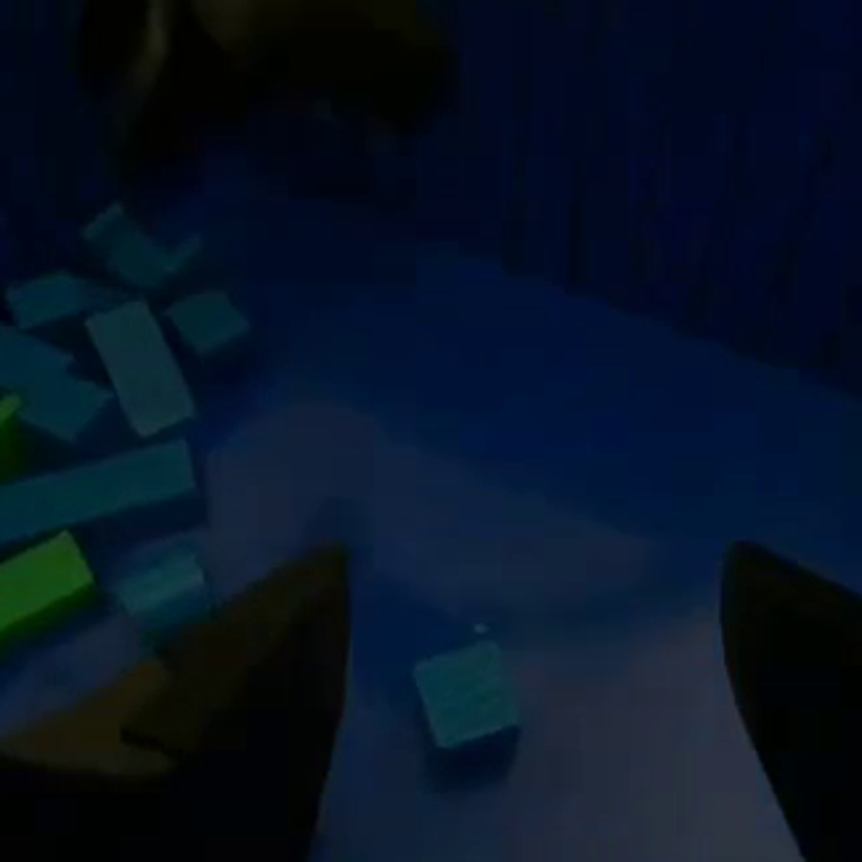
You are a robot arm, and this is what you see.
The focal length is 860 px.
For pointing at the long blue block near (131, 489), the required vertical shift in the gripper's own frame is down.
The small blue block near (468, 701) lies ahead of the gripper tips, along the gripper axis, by 0.14 m.
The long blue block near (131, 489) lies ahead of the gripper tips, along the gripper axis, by 0.22 m.
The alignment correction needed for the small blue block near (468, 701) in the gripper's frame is 0.01 m to the left and 0.12 m down.
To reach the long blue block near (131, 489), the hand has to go left.
